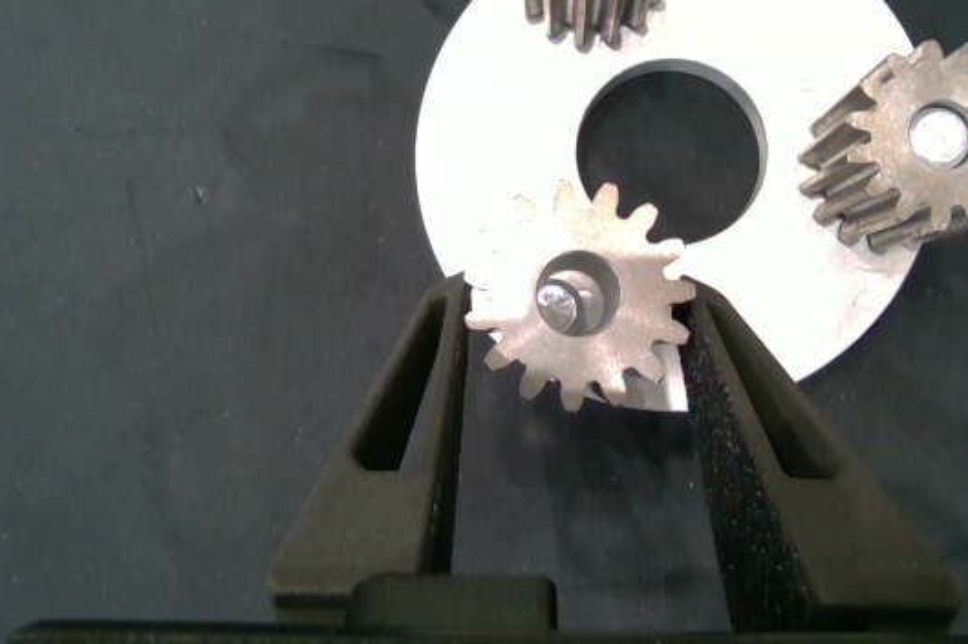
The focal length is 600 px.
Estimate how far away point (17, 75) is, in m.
0.180
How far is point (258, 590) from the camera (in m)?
0.170
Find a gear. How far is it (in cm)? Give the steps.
Location: (577, 295)
Opposite edges: (571, 410), (586, 206)
Span in the image = √((586 − 571)² + (410 − 206)²) = 205 px
Physical span ≈ 3.6 cm
Depth = focal length × physical span ÷ span in the image = 600 × 3.6 ÷ 205 = 10.5 cm
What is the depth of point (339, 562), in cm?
6.7
